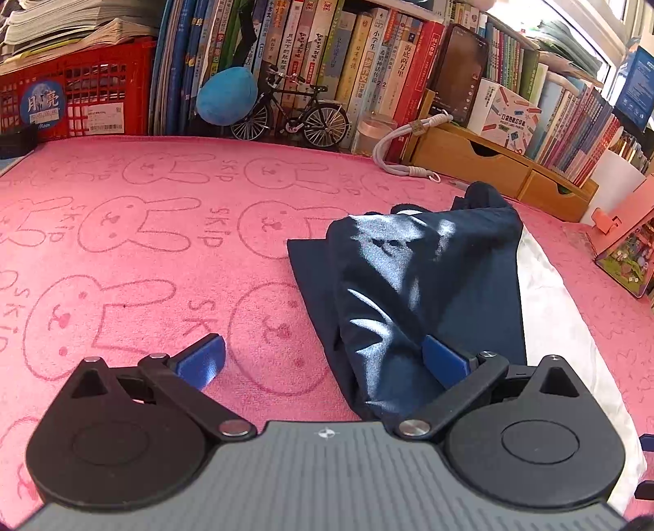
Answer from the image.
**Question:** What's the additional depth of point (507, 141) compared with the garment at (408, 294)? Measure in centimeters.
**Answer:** 26.2 cm

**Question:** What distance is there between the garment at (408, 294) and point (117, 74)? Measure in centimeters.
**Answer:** 40.0 cm

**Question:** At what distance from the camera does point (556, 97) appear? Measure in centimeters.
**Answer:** 37.3 cm

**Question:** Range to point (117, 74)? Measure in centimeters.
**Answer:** 25.2 cm

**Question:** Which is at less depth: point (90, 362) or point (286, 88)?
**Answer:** point (90, 362)

